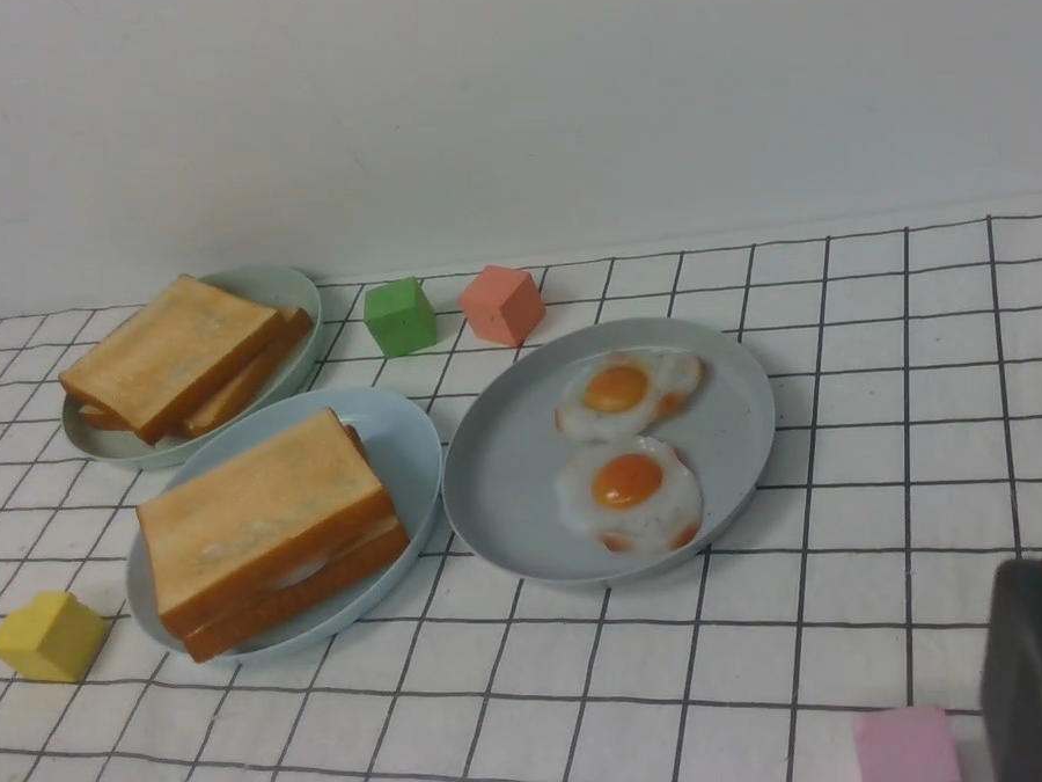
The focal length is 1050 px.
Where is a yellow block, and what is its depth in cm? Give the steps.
Location: (52, 633)
Opposite edges: (23, 675), (79, 602)
Size in pixels = sqrt((79 - 23)^2 + (675 - 602)^2) = 92 px
Physical size ≈ 4.7 cm
Distance = focal length * physical size / size in pixels = 1050 * 4.7 / 92 = 53.6 cm
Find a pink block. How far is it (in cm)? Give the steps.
Location: (902, 737)
Opposite edges: (856, 744), (953, 744)
Size in pixels = 953 - 856 = 97 px
Physical size ≈ 3.5 cm
Distance = focal length * physical size / size in pixels = 1050 * 3.5 / 97 = 37.9 cm
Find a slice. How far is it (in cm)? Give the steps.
Location: (171, 355)
Opposite edges: (105, 410), (241, 298)
Size in pixels = sqrt((241 - 105)^2 + (410 - 298)^2) = 176 px
Physical size ≈ 11.2 cm
Distance = focal length * physical size / size in pixels = 1050 * 11.2 / 176 = 66.8 cm
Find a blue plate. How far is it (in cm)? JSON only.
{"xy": [387, 418], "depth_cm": 63.9}
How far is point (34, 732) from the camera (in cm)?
55.3
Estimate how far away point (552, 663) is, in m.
0.50
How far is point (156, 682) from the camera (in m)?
0.55
